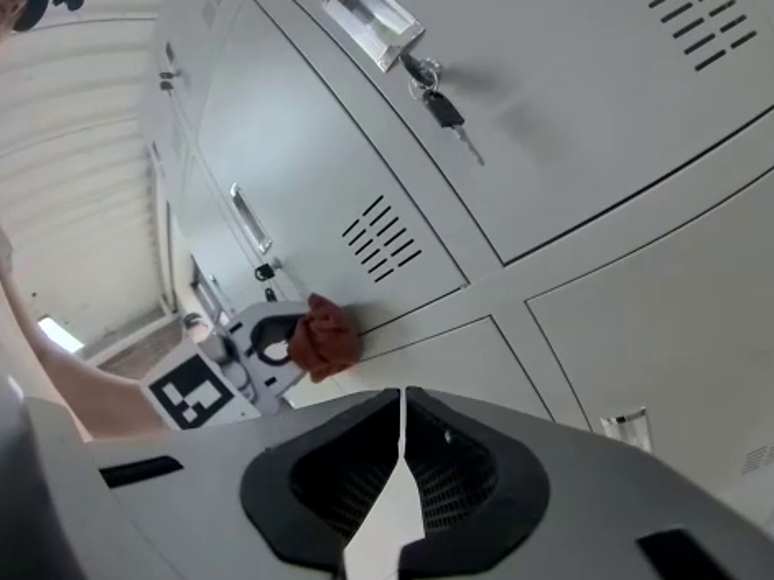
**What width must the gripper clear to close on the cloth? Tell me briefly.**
Something like 0.072 m.

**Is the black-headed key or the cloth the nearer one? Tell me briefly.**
The black-headed key, I think.

